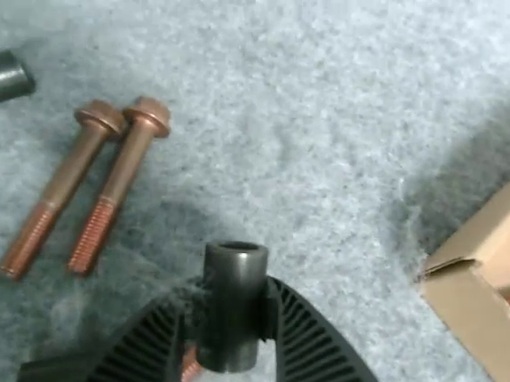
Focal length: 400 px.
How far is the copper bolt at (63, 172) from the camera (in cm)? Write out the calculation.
Physical span ≈ 6.8 cm
Edge pixels: (0, 263), (110, 106)
Span in pixels = √((110 − 0)² + (263 − 106)²) = 192 px
Distance from the camera = focal length × physical span / span in pixels = 400 × 6.8 / 192 = 14.2 cm
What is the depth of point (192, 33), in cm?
18.9
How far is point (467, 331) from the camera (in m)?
0.16
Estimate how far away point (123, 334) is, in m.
0.09
